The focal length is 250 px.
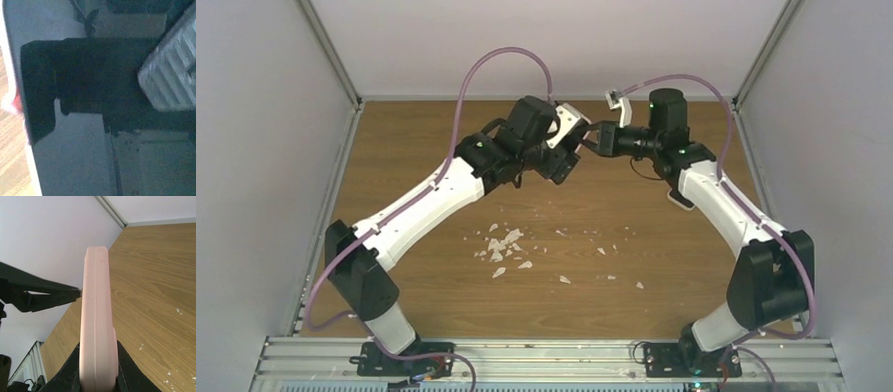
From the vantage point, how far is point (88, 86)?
0.287ft

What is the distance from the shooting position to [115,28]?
7.8cm

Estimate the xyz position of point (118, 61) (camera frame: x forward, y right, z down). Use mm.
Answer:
(83, 7, -12)

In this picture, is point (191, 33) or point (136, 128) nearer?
point (191, 33)

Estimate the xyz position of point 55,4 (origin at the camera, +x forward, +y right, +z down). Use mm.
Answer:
(77, -13, -29)

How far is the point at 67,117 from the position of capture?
0.305 feet

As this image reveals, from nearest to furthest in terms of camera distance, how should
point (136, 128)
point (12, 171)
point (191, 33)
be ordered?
point (191, 33), point (136, 128), point (12, 171)

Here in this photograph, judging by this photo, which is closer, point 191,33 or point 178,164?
point 191,33

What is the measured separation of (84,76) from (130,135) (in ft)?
0.089

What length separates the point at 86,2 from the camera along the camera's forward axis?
0.075 meters

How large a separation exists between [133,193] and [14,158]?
326 mm

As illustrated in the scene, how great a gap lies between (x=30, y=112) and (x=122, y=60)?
0.039 m

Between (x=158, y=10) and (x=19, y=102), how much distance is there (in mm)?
58

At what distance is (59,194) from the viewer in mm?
109

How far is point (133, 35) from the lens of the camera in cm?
7.9

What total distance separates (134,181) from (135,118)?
2.9 centimetres

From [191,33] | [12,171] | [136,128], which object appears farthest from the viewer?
[12,171]

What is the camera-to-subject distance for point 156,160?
0.314 ft

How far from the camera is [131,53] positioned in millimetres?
81

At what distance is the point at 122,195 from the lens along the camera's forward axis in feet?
0.346

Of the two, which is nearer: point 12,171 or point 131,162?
point 131,162

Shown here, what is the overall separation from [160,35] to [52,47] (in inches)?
1.39

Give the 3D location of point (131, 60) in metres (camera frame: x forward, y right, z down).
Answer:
(0.082, 0.011, -0.012)
